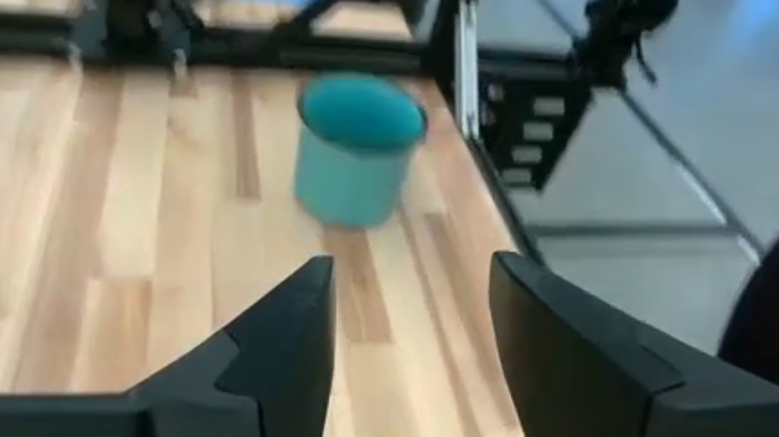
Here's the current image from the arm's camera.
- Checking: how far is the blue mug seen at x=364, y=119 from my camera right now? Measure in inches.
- 20.9 inches
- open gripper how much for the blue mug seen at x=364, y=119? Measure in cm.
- 9.1 centimeters
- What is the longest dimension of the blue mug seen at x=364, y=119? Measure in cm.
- 13.5 centimeters
